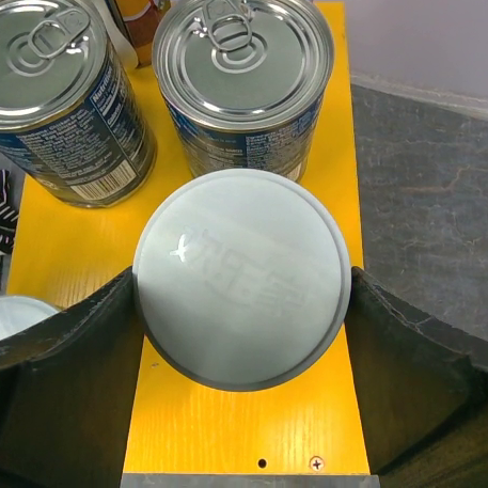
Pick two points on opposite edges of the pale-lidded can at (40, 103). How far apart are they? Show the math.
True size ≈ 8.0 cm
Edge pixels: (3, 152), (102, 25)
Apparent size = √((102 - 3)² + (152 - 25)²) = 161 px
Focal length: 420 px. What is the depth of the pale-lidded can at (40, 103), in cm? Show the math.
Depth = focal length · true size / apparent size = 420 · 8.0 / 161 = 20.9 cm
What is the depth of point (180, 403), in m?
0.255
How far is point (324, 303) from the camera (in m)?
0.117
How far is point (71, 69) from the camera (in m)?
0.197
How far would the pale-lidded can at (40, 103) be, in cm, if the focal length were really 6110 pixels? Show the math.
Depth = focal length · true size / apparent size = 6110 · 8.0 / 161 = 303.6 cm
